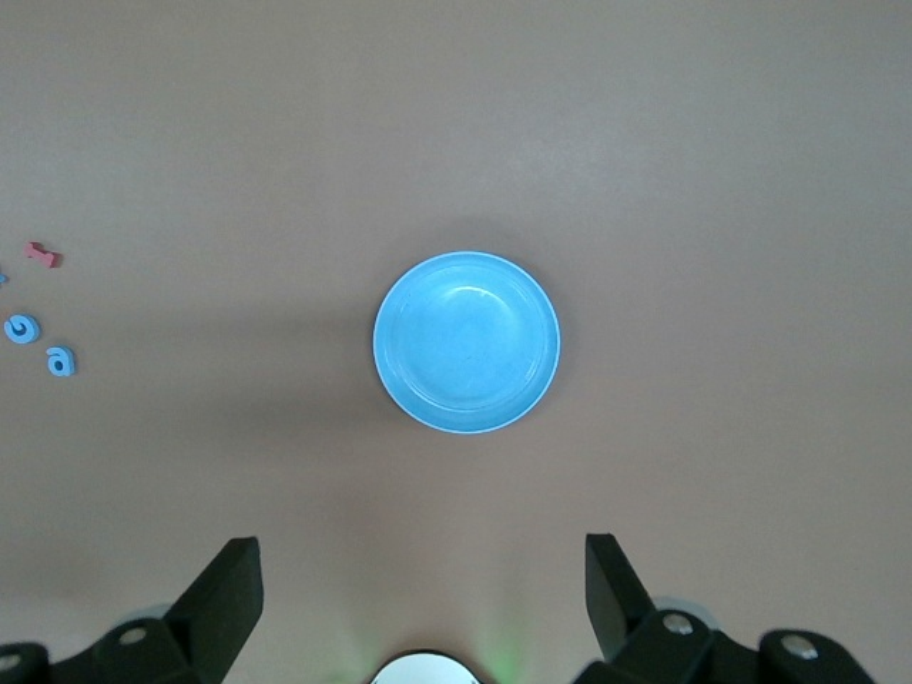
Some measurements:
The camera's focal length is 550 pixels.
How big is the gap between the gripper tips and the blue plate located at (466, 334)? Tell me briefly.
roughly 44.3 centimetres
